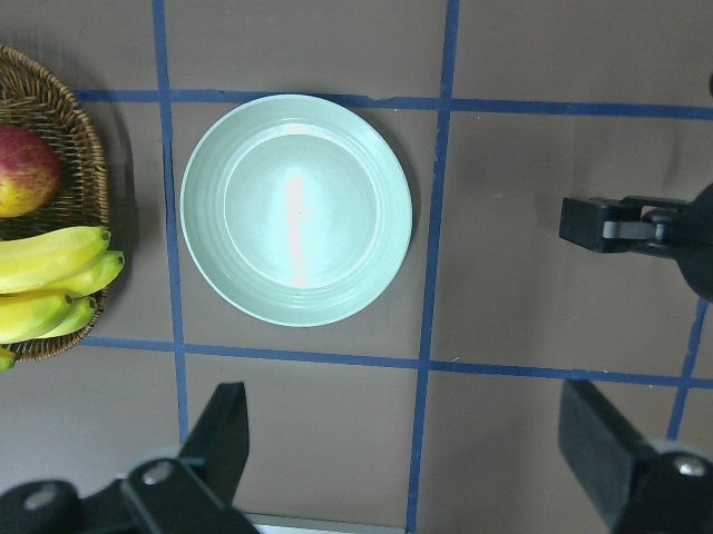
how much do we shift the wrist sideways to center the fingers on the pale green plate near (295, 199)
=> 7.9 cm to the left
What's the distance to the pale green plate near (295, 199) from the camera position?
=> approximately 45.2 cm
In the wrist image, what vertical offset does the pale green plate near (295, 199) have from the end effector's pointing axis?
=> 3.4 cm up
